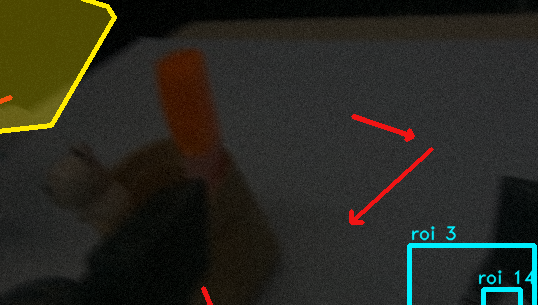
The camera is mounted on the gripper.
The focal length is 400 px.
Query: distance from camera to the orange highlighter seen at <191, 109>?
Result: 169 mm
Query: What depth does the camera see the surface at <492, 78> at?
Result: 293 mm
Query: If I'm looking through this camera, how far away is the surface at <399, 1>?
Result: 1879 mm
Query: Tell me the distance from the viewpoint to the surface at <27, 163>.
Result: 447 mm
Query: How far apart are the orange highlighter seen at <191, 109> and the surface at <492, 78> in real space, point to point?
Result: 240 mm
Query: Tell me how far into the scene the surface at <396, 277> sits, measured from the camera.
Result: 195 mm
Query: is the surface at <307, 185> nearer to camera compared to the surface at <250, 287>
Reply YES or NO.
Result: NO
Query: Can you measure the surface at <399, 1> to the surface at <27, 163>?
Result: 1829 mm
